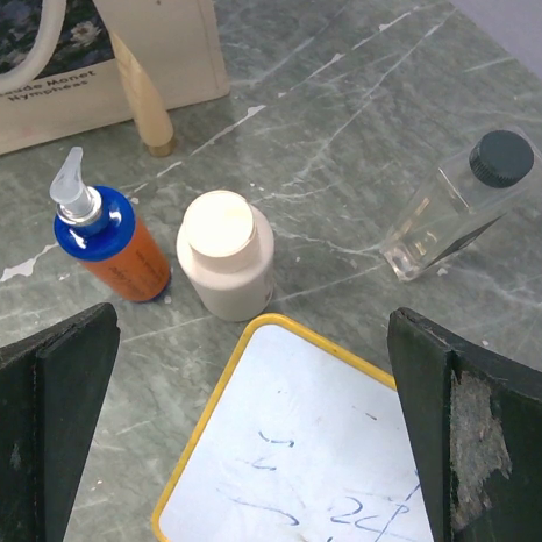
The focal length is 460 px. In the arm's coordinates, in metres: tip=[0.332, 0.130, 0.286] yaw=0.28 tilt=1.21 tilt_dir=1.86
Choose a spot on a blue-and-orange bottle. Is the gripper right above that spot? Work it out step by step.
Blue-and-orange bottle: at (116, 249)
Where the gripper would land: (266, 363)
Offset right in the image ~ -0.104 m
Offset up in the image ~ 0.076 m
Image right, in the arm's axes = (cos(yaw), sin(yaw)) = (cos(0.28), sin(0.28)) = (0.961, 0.276)
Image up, in the arm's axes = (-sin(yaw), cos(yaw)) = (-0.276, 0.961)
Move = offset right * image right + offset up * image up = -0.104 * (0.961, 0.276) + 0.076 * (-0.276, 0.961) = (-0.121, 0.044) m
Goal = tip + move = (0.332, 0.130) + (-0.121, 0.044) = (0.211, 0.174) m
Distance to move = sqrt((-0.121)**2 + 0.044**2) = 0.129 m
Lined up (within 0.02 m)? 0.129 >= 0.02, so no
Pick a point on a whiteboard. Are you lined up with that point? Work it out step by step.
Whiteboard: at (308, 450)
Where the gripper would land: (266, 363)
Offset right in the image ~ 0.027 m
Offset up in the image ~ -0.054 m
Image right, in the arm's axes = (cos(yaw), sin(yaw)) = (cos(0.28), sin(0.28)) = (0.961, 0.276)
Image up, in the arm's axes = (-sin(yaw), cos(yaw)) = (-0.276, 0.961)
Move = offset right * image right + offset up * image up = 0.027 * (0.961, 0.276) + (-0.054) * (-0.276, 0.961) = (0.041, -0.044) m
Goal = tip + move = (0.332, 0.130) + (0.041, -0.044) = (0.373, 0.086) m
Distance to move = sqrt(0.041**2 + (-0.044)**2) = 0.060 m
Lined up (within 0.02 m)? 0.060 >= 0.02, so no
